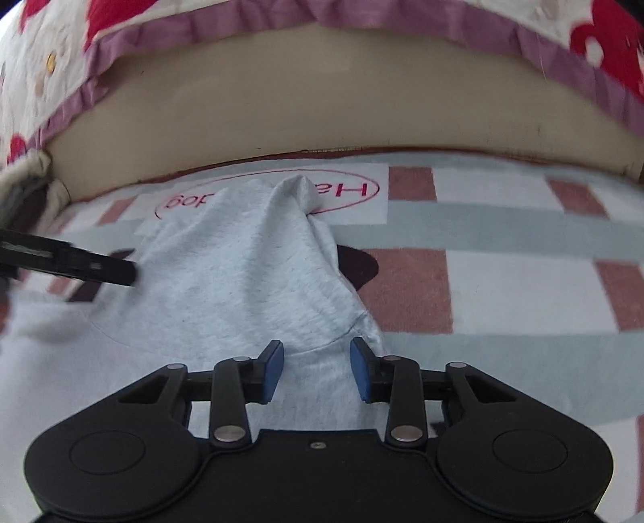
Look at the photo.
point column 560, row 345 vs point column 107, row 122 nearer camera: point column 560, row 345
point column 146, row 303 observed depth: 217 mm
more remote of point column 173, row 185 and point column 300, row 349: point column 173, row 185
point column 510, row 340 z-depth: 152 mm
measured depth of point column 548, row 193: 232 mm
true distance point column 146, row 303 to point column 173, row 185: 219 mm
